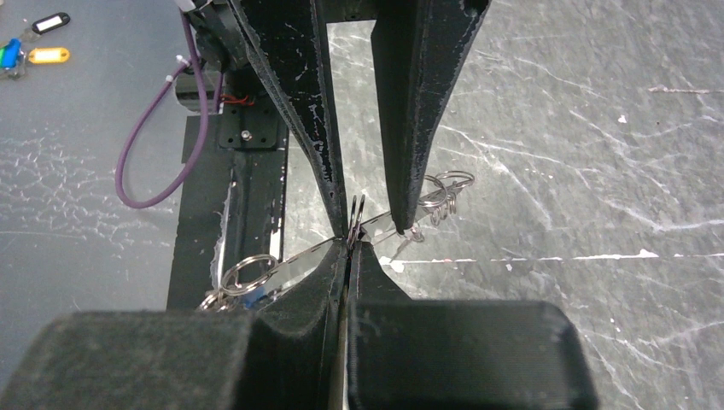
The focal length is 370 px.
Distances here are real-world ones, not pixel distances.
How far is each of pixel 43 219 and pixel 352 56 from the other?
42.1 cm

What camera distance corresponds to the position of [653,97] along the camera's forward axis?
0.492 meters

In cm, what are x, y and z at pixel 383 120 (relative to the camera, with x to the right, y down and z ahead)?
(0.6, -3.0, 13.6)

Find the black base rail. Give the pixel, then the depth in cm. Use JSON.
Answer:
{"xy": [205, 231], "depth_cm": 41.9}

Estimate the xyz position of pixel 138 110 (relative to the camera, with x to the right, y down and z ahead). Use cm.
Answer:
(-29.2, -11.8, 46.7)

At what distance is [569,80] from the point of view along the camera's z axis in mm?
498

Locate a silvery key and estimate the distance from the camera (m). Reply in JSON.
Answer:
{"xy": [294, 260], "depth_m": 0.409}

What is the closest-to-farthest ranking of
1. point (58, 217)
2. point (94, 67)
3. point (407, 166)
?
point (407, 166), point (58, 217), point (94, 67)

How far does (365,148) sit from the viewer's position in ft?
1.511

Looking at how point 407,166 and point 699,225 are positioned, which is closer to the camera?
point 407,166

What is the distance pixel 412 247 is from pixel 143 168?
1.099 feet

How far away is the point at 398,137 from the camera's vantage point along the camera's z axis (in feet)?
0.394

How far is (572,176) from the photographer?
45.3 centimetres

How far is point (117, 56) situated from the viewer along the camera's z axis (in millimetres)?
492

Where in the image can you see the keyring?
(353, 213)

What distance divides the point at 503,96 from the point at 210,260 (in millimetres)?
416

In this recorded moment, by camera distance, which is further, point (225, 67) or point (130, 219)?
point (130, 219)

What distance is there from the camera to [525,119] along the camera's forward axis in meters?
0.478

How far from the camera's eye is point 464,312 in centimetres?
3.3

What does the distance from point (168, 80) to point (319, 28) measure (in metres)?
0.474
